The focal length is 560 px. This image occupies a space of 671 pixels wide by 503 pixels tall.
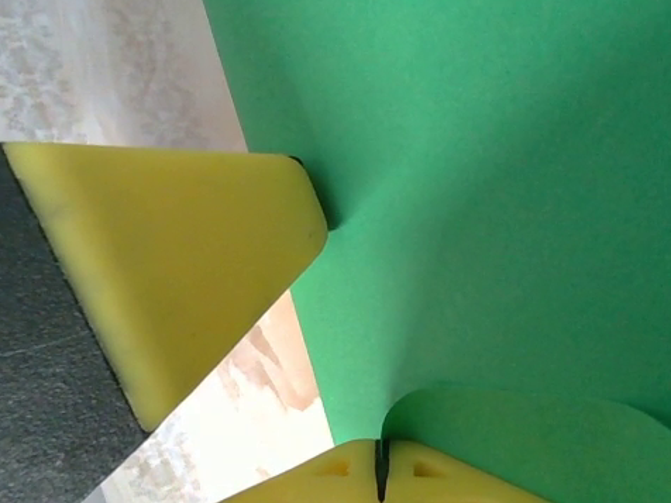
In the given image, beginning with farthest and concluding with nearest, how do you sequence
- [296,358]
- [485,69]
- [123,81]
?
[123,81]
[296,358]
[485,69]

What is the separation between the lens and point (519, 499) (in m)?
0.07

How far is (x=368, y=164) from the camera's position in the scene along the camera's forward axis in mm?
78

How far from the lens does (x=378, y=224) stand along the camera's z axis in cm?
8.0

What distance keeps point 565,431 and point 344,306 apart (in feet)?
0.14

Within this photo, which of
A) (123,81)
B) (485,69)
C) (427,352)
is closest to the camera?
(485,69)

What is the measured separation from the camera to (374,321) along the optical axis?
0.289ft

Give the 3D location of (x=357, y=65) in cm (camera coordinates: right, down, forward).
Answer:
(0.3, -2.5, 7.5)

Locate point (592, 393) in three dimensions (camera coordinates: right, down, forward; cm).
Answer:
(2.7, 1.5, 5.6)

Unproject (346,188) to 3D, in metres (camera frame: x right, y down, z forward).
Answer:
(0.002, -0.010, 0.085)

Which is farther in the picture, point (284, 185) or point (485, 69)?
point (284, 185)

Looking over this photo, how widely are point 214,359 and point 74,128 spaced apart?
183 mm

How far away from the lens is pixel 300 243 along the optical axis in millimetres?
83

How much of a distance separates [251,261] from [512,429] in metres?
0.04

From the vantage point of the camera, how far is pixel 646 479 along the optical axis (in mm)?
53

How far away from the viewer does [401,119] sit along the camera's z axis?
0.228 ft

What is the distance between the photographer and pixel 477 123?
5.9cm

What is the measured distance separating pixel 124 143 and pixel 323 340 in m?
0.10

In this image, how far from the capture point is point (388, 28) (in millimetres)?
68

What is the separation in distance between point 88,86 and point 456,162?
6.34 inches

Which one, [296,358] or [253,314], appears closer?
[253,314]

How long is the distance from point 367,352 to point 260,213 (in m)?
0.03
